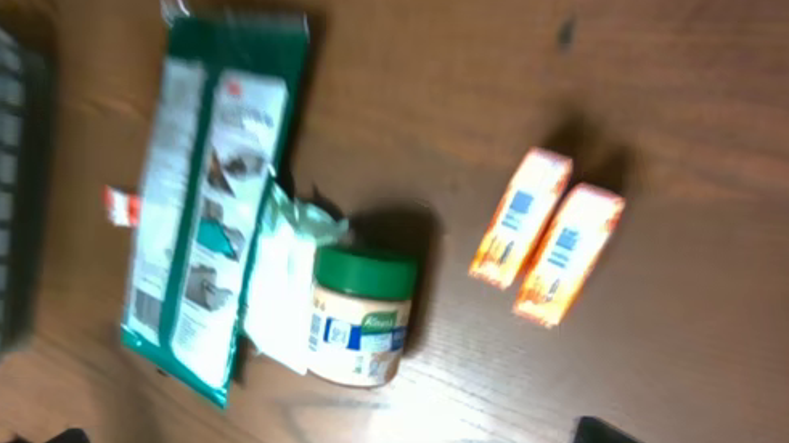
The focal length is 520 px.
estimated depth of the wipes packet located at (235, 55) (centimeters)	38.3
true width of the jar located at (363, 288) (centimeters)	5.9
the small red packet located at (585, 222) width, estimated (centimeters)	2.7
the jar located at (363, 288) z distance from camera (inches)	12.5
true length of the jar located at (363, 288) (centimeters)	8.5
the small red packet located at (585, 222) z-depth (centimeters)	26.9
